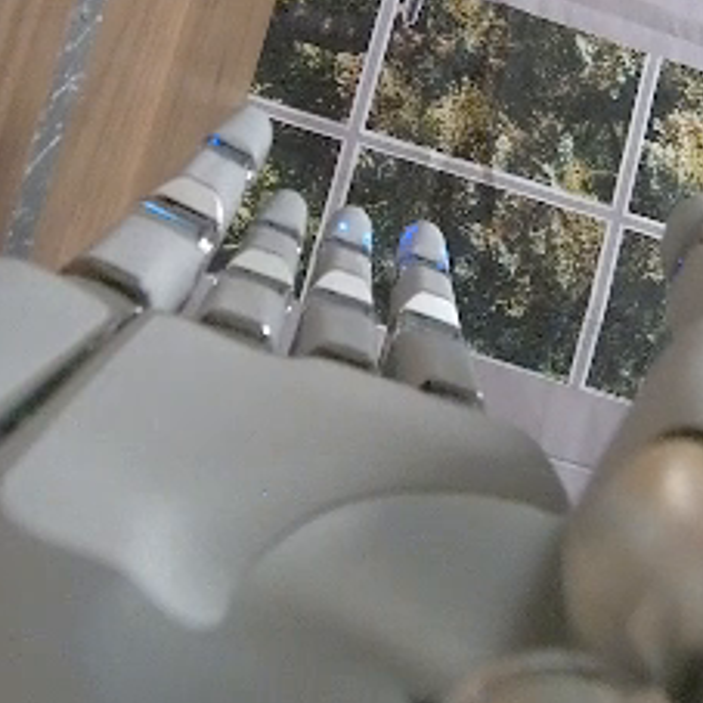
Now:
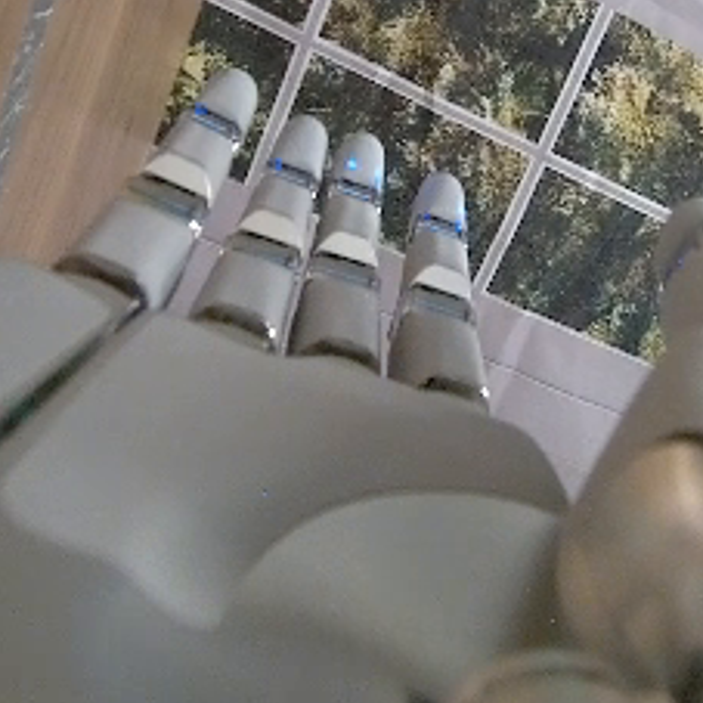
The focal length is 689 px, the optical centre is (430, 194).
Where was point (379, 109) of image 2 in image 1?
[437, 195]
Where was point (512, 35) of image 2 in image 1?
[563, 97]
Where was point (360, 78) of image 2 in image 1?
[413, 165]
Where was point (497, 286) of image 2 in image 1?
[598, 376]
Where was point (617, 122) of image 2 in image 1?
[691, 170]
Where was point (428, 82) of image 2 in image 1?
[485, 156]
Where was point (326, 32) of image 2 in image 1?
[372, 123]
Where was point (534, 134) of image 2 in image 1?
[605, 196]
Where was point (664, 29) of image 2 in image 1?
out of view
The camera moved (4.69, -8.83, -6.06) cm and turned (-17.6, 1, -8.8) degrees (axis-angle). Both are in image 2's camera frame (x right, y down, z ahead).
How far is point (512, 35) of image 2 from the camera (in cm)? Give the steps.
Match in image 1: (563, 97)
Lens distortion: small, but non-square pixels can throw off triangulation
Depth ≈ 52.4 cm
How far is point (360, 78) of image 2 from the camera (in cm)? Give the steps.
Match in image 1: (413, 165)
Lens distortion: small, but non-square pixels can throw off triangulation
Depth ≈ 52.4 cm
